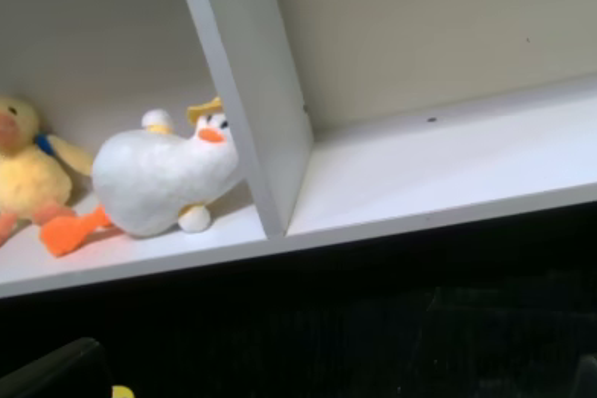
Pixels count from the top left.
Operator: The distance from the gripper fingertips to the duck at pixel (19, 171) is what?
A. 0.426 metres
B. 0.811 metres
Robot: A.
